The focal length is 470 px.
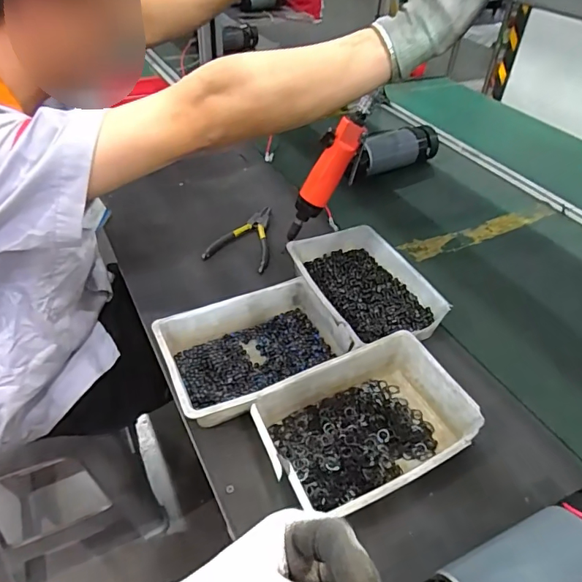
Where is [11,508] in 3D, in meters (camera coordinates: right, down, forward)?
(-0.703, 0.547, 1.174)

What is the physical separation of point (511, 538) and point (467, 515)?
0.063 metres

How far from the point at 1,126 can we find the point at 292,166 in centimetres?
67.2

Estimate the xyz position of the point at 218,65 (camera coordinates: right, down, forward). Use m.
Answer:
(-0.070, -0.218, 0.452)

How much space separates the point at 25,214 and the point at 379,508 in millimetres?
448

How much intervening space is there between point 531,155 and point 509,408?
0.989 metres

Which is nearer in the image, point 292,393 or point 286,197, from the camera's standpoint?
point 292,393

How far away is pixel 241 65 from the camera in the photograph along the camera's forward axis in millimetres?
456

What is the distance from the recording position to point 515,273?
0.757 metres

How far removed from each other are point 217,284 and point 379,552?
1.335ft

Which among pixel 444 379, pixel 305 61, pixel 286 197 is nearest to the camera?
pixel 305 61

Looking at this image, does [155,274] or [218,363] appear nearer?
[218,363]

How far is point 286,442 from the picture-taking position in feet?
1.587

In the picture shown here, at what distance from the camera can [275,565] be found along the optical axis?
0.808ft

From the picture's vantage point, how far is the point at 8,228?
46.9 centimetres

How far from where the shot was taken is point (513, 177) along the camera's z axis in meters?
0.958

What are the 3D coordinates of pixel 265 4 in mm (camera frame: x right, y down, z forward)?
(-108, -1231, 2010)

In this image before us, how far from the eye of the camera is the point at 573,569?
351 mm

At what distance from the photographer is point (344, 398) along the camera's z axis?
20.62 inches

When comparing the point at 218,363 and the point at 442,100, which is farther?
the point at 442,100

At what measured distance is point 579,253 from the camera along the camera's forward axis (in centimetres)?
79.0

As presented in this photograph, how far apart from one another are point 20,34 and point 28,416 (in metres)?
0.510

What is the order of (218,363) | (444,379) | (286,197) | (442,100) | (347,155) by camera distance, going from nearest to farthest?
1. (444,379)
2. (218,363)
3. (347,155)
4. (286,197)
5. (442,100)
